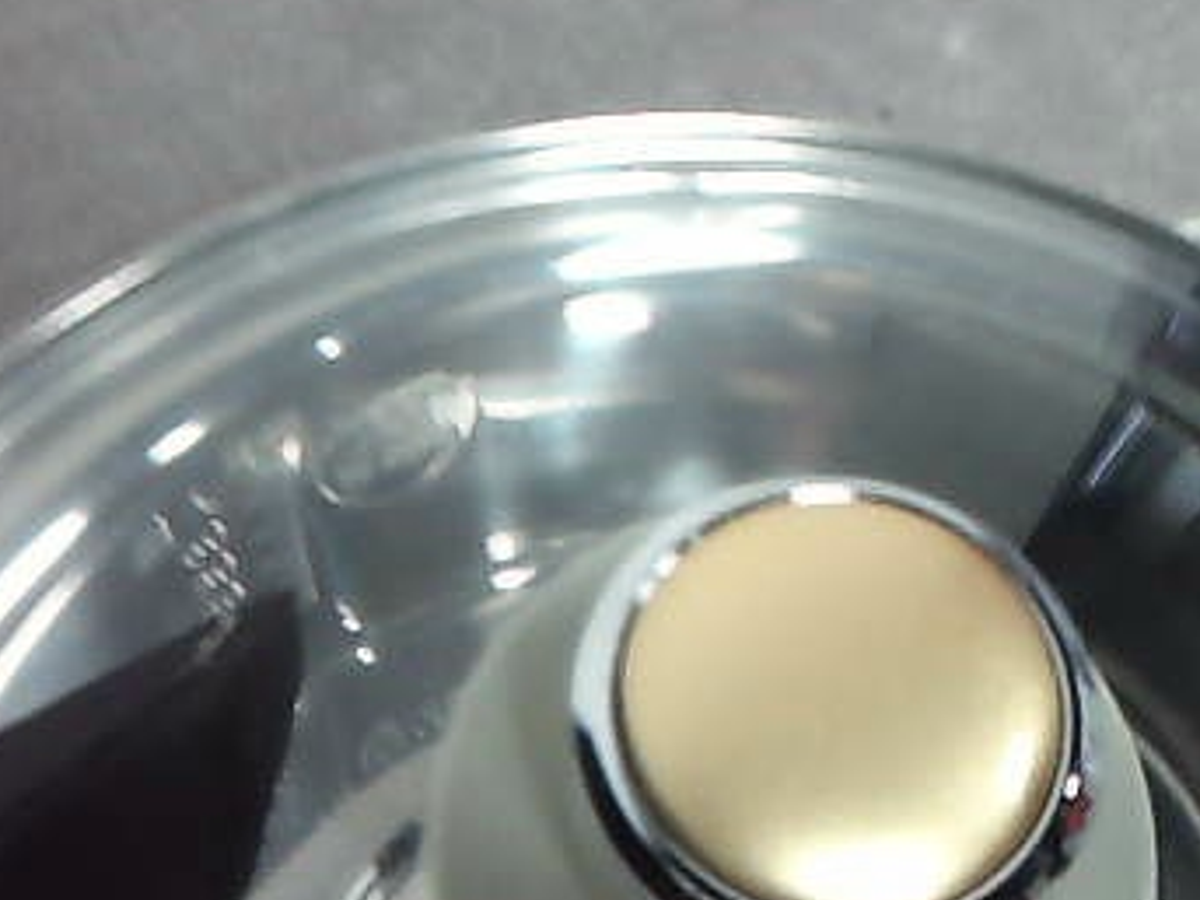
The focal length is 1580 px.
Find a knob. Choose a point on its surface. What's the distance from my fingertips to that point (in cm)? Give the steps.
Where the fingertips would meet: pixel (839, 635), depth ≈ 13.3 cm
Knob: pixel (834, 751), depth ≈ 14.2 cm
Forward = object depth − fingertip depth = 14.2 − 13.3 = 0.9 cm
Right of the fingertips ≈ 0.0 cm
Down from the fingertips ≈ 1.2 cm
Total distance = √(forward² + right² + down²) = √(0.9² + 0.0² + 1.2²) = 1.5 cm
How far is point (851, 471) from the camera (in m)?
0.261
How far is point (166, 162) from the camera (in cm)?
41.5
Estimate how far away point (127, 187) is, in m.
0.409
